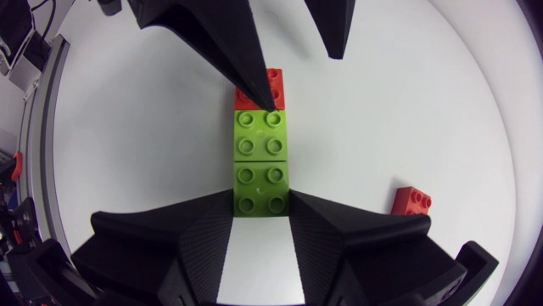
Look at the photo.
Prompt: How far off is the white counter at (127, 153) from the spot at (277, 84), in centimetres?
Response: 13.2 cm

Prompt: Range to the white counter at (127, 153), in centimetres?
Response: 13.2 cm

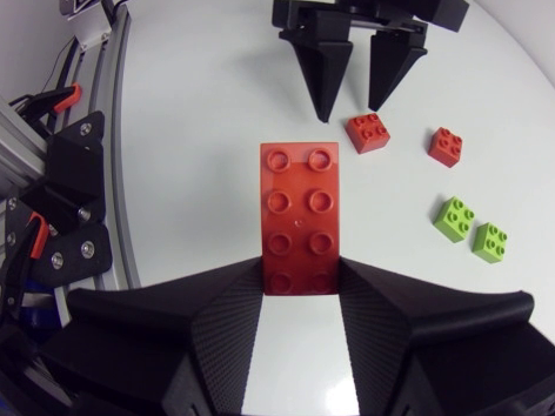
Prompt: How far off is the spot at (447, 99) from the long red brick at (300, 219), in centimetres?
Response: 30.7 cm

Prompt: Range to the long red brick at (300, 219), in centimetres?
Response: 10.8 cm

